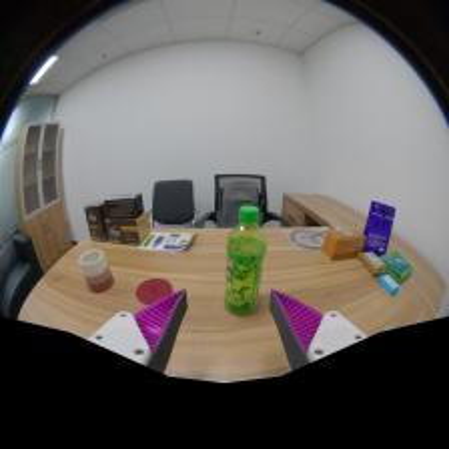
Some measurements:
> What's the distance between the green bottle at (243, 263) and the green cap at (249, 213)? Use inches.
Somewhere around 2.9 inches.
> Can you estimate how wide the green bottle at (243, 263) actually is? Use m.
0.052 meters wide.
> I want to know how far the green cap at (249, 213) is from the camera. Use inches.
The depth is 9.5 inches.
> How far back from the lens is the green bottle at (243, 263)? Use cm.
Maybe 25.2 centimeters.
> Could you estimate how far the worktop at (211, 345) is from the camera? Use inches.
I'd say 9.2 inches.
